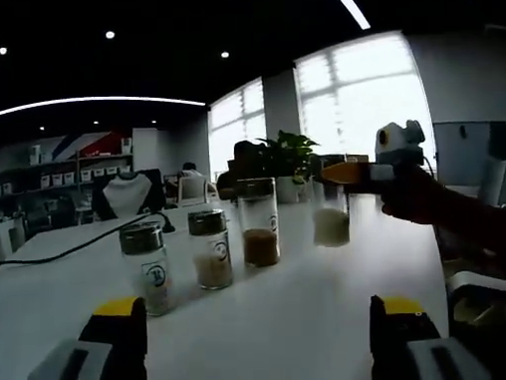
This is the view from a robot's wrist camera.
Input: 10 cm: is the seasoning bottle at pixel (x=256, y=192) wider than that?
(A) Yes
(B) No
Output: (B)
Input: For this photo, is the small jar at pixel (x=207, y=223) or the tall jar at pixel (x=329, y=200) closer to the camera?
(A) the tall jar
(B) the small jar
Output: (B)
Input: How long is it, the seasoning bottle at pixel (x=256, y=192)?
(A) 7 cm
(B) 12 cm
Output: (B)
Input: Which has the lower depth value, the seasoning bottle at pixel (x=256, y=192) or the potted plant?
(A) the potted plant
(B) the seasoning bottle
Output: (B)
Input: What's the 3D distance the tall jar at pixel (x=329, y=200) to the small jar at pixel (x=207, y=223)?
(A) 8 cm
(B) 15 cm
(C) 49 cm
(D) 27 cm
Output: (B)
